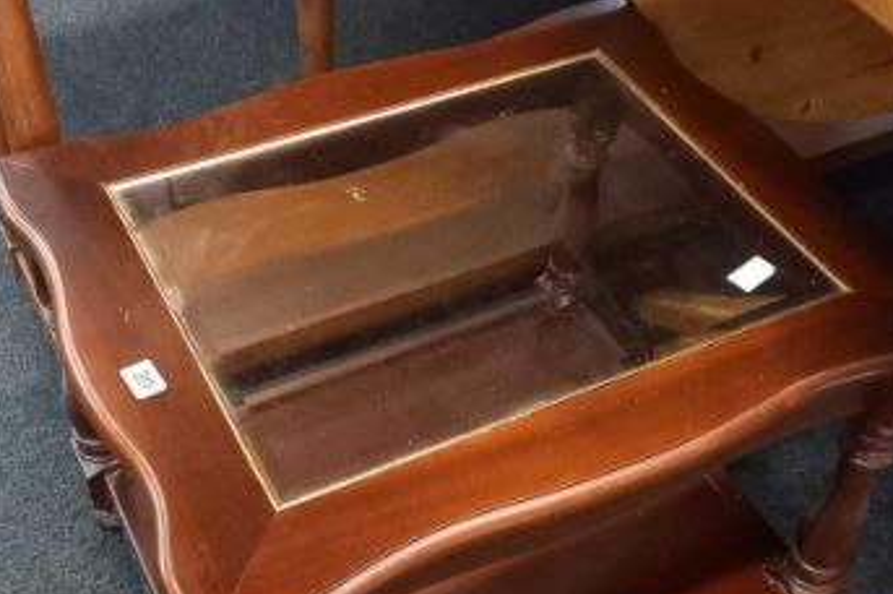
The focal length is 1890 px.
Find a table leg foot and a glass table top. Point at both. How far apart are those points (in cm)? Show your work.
Table leg foot: pixel (839, 522), depth ≈ 167.8 cm
Glass table top: pixel (449, 267), depth ≈ 154.8 cm
Gap across the image ≈ 40.6 cm
Depth gap = 167.8 - 154.8 = 13.0 cm
Straight-line distance = sqrt(gap across the image^2 + depth gap^2) = sqrt(40.6^2 + 13.0^2) = 42.6 cm
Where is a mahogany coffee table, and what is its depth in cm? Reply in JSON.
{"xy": [462, 394], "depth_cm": 144.1}
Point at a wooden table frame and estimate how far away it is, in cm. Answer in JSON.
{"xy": [438, 509], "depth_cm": 134.7}
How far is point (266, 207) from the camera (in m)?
1.546
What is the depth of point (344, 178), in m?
1.576
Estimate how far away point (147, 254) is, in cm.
148.0
